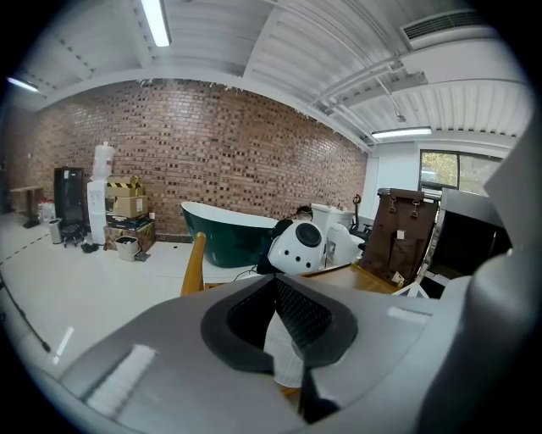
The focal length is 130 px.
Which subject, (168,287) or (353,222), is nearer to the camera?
(168,287)

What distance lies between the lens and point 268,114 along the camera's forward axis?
1.737m

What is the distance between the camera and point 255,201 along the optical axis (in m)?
2.003

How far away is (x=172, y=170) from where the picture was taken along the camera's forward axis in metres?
1.429

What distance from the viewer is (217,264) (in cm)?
136.6

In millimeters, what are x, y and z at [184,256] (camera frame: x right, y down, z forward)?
(-1084, 534, 1368)

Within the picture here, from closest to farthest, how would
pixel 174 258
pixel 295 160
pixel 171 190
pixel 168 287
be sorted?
pixel 168 287 → pixel 174 258 → pixel 171 190 → pixel 295 160

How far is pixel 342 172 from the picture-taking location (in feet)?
8.581

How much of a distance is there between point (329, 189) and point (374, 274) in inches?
91.92

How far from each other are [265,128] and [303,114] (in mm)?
850

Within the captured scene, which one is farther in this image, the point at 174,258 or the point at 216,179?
the point at 216,179

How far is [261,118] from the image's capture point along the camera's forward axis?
171.0cm

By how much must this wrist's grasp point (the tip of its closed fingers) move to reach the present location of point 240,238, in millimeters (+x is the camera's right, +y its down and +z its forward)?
(-326, 202, 1160)

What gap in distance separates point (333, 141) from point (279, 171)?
4.762 feet

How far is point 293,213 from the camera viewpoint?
2.335 metres

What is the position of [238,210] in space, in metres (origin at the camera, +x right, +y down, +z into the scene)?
(-0.507, -0.047, 1.934)

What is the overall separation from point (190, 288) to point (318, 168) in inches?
102.98

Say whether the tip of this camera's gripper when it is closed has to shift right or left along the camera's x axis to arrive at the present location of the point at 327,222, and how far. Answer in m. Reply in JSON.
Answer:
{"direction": "right", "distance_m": 0.953}

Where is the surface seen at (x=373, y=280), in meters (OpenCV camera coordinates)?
(0.438, 0.288, 0.420)

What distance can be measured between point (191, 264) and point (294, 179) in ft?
7.099

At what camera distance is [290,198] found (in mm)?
2244

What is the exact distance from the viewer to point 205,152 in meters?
1.548

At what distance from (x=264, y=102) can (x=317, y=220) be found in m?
2.239

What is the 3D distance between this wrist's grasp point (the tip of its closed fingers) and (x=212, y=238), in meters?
1.222

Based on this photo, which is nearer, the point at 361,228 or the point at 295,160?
the point at 295,160

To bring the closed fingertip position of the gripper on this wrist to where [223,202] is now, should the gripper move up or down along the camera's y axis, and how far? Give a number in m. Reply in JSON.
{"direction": "up", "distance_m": 0.224}

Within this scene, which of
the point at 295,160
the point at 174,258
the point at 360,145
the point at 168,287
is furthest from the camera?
the point at 360,145
